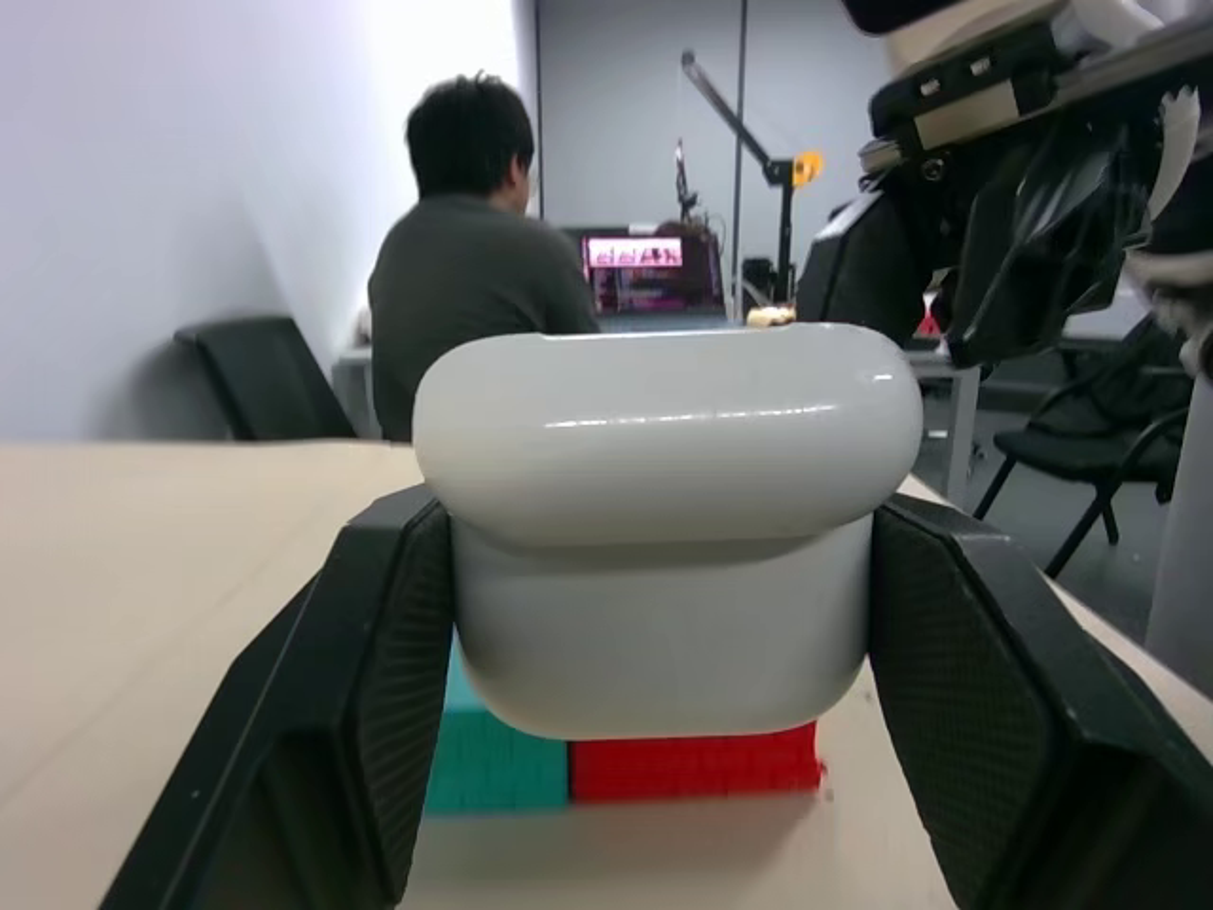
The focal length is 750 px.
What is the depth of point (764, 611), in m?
0.084
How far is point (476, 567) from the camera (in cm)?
8.6
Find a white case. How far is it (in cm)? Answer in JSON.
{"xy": [666, 512], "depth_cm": 7.7}
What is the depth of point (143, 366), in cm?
91.5
